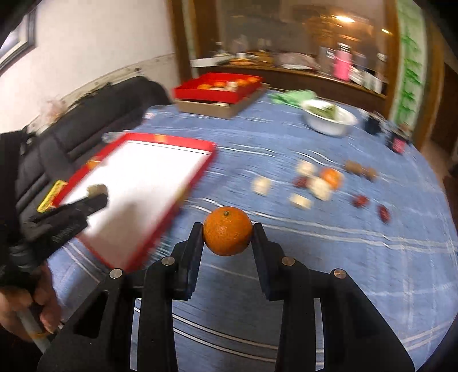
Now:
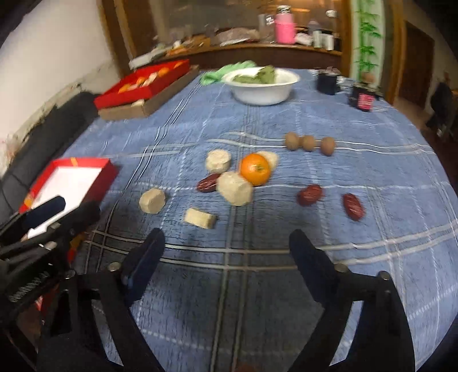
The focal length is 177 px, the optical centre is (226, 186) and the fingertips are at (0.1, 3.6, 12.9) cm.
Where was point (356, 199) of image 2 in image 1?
[386, 211]
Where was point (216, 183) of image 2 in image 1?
[306, 183]
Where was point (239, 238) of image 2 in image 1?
[323, 219]
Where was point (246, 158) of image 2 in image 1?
[326, 171]
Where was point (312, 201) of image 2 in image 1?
[361, 206]
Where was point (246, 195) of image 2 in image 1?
[328, 194]
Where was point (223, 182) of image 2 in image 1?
[314, 183]
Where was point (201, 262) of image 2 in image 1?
[301, 230]
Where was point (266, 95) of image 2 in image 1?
[331, 128]
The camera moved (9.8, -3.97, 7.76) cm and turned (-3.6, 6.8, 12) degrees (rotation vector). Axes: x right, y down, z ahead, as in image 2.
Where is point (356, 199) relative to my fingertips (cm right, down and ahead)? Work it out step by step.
In image 1: (386, 211)
Lens distortion: too large to triangulate
Depth ≈ 13.8 cm
Right of the camera ≈ 12.7 cm
Down from the camera ≈ 1.3 cm
From the fingertips = (right, down, depth) − fingertips = (12.7, 1.3, 13.8) − (0.1, 3.6, 12.9) = (12.6, -2.3, 0.9) cm
Is that point where the fingertips would close? no
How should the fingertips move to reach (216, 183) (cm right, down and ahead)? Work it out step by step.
In image 1: (306, 183)
Lens distortion: too large to triangulate
Depth ≈ 18.0 cm
Right of the camera = (x − centre x) × depth ÷ focal length = (216 − 226) × 18.0 ÷ 177 = -1.0 cm
Down from the camera = (y − centre y) × depth ÷ focal length = (183 − 186) × 18.0 ÷ 177 = -0.3 cm
From the fingertips = (right, down, depth) − fingertips = (-1.0, -0.3, 18.0) − (0.1, 3.6, 12.9) = (-1.1, -3.9, 5.1) cm
Is that point where the fingertips would close? no
